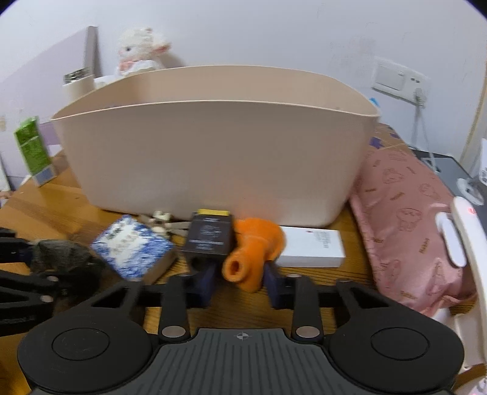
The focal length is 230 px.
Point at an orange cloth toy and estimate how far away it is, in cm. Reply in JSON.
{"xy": [261, 240], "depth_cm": 15.7}
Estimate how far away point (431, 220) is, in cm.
13.5
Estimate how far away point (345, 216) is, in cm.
22.1
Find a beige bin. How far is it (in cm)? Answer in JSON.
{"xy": [269, 143], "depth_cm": 13.5}
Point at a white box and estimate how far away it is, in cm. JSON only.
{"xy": [308, 247], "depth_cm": 17.4}
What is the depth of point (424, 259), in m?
0.121
